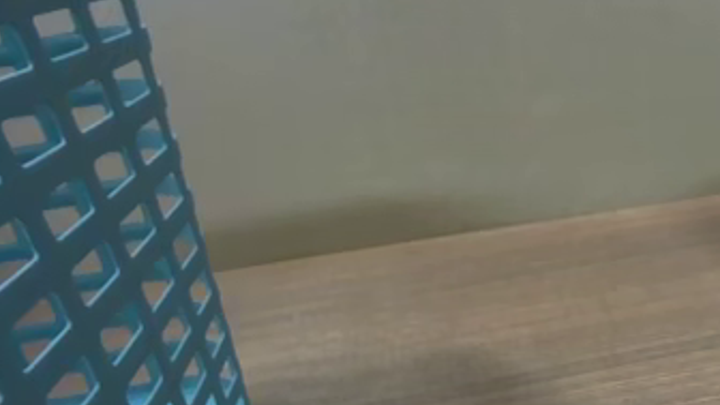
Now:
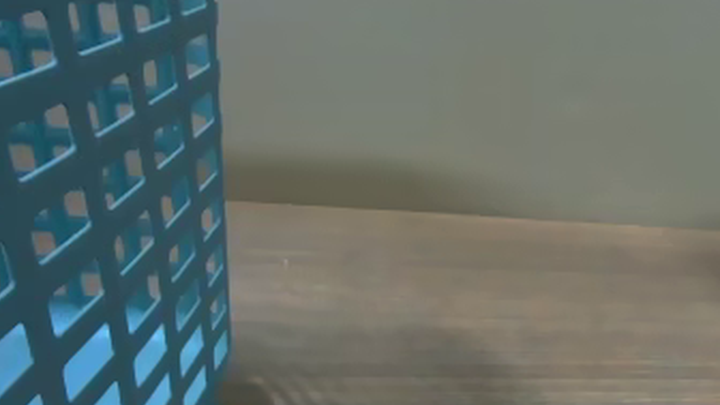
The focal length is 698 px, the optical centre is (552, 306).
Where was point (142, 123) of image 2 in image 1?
[105, 217]
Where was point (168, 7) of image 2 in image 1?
[108, 102]
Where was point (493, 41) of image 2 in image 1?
[451, 59]
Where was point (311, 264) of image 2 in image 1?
[321, 313]
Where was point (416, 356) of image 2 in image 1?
[435, 382]
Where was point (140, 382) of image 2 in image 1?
out of view
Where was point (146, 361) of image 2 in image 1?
out of view
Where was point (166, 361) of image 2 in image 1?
out of view
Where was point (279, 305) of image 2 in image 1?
[296, 359]
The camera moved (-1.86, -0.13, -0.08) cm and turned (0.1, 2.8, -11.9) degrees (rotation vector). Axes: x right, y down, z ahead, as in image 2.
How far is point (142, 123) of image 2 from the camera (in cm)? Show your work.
Match in image 1: (105, 217)
Lens distortion: small
Corrected for the turn = (105, 217) rotated by (-0.1, -2.8, 11.9) degrees = (85, 119)
Parallax in x = 85 - 142 = -57 px
Pixels from centre = 85 - 552 = -467 px
Depth = (focal length * move right - pixels from centre * move ahead) / parallax = (698 * (-1.86) - (-467) * (-0.08)) / (-57) = (-1298.28 - 37.36) / (-57) = -1335.64 / (-57) = 23.4 cm
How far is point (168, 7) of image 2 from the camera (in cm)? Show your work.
Match in image 1: (108, 102)
Lens distortion: small
Corrected for the turn = (108, 102) rotated by (-0.1, -2.8, 11.9) degrees = (113, 3)
Parallax in x = 113 - 168 = -55 px
Pixels from centre = 113 - 552 = -439 px
Depth = (focal length * move right - pixels from centre * move ahead) / parallax = (698 * (-1.86) - (-439) * (-0.08)) / (-55) = (-1298.28 - 35.12) / (-55) = -1333.4 / (-55) = 24.2 cm
